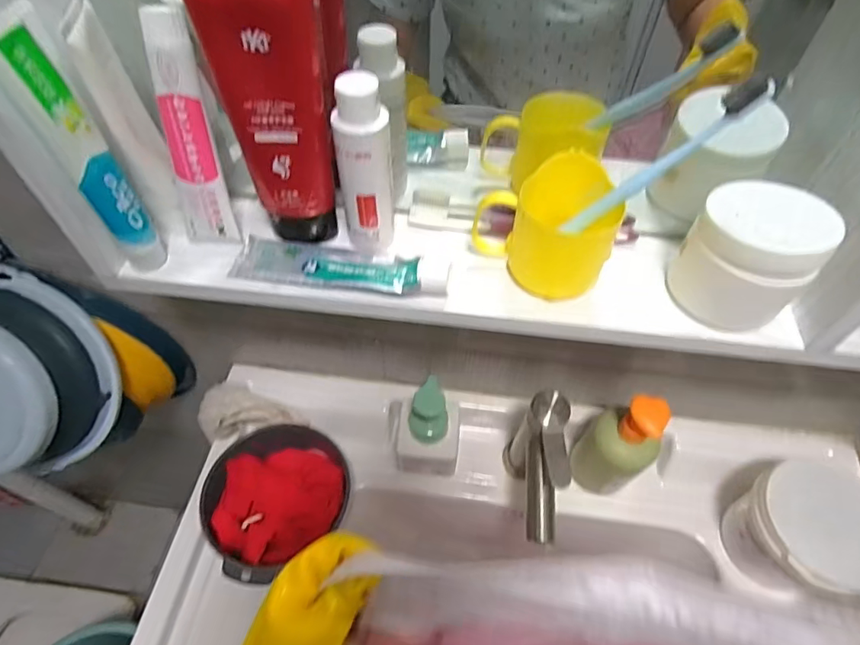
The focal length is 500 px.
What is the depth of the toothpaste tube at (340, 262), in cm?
37.6
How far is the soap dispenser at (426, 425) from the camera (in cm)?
61.2
